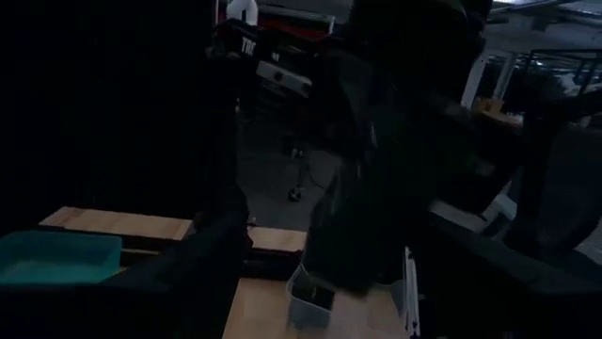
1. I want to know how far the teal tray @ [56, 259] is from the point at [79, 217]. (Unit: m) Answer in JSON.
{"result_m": 0.138}
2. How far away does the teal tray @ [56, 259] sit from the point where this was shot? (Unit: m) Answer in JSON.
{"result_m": 0.539}
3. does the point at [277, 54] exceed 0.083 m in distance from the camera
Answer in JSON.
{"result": true}
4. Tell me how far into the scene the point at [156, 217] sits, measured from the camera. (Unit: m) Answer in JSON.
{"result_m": 0.691}
